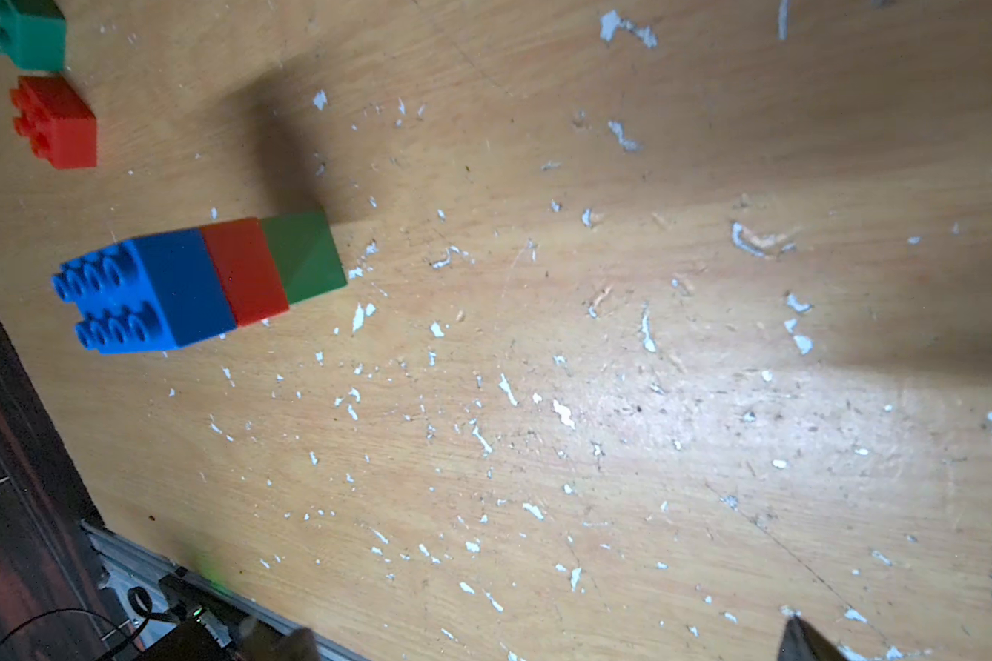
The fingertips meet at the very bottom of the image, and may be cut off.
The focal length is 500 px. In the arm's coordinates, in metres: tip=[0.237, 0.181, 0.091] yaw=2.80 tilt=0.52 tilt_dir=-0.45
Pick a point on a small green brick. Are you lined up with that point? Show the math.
Small green brick: pixel (12, 6)
Where the gripper would land: (670, 437)
Error right in the image ≈ -0.332 m
Error up in the image ≈ 0.138 m
Image right, in the arm's axes = (cos(yaw), sin(yaw)) = (cos(2.80), sin(2.80)) = (-0.942, 0.335)
Image up, in the arm's axes = (-sin(yaw), cos(yaw)) = (-0.335, -0.942)
Move = error right × image right + error up × image up = -0.332 × (-0.942, 0.335) + 0.138 × (-0.335, -0.942) = (0.267, -0.241) m
Target = tip + move = (0.237, 0.181) + (0.267, -0.241) = (0.504, -0.060) m
Length of the move = √(0.267² + (-0.241)²) = 0.360 m
Lined up (within 0.02 m)? 0.360 ≥ 0.02, so no
